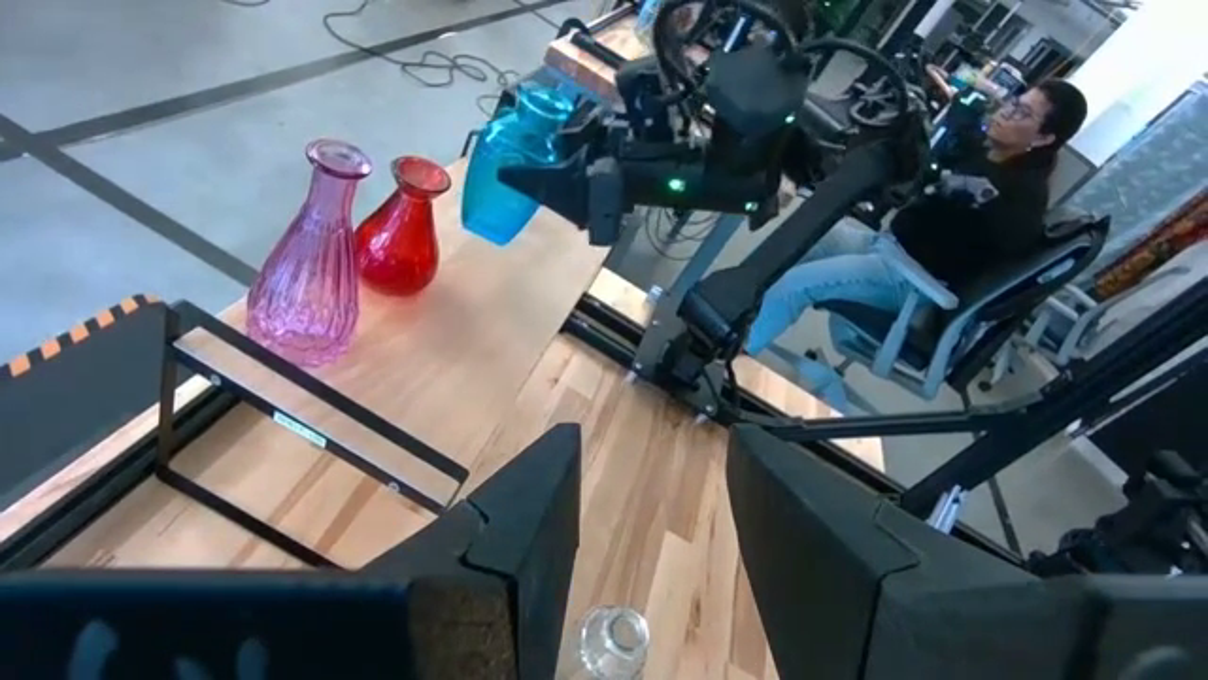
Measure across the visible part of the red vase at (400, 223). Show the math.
Physical size: about 10.7 cm
Opposite edges: (390, 293), (411, 157)
Size in the image = sqrt((411 - 390)^2 + (293 - 157)^2) = 138 px
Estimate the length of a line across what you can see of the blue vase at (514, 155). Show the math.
Physical size: about 13.2 cm
Opposite edges: (481, 235), (543, 87)
Size in the image = sqrt((543 - 481)^2 + (235 - 87)^2) = 160 px
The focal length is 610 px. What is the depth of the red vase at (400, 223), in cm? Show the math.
Distance from the camera = focal length * physical size / size in the image = 610 * 10.7 / 138 = 47.3 cm
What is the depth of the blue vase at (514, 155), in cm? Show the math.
Distance from the camera = focal length * physical size / size in the image = 610 * 13.2 / 160 = 50.3 cm
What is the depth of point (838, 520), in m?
0.070
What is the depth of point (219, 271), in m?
1.687
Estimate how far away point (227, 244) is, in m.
1.766
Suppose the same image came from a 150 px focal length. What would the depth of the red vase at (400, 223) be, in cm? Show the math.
Distance from the camera = focal length * physical size / size in the image = 150 * 10.7 / 138 = 11.6 cm
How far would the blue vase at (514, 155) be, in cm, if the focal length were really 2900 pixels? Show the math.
Distance from the camera = focal length * physical size / size in the image = 2900 * 13.2 / 160 = 239.2 cm
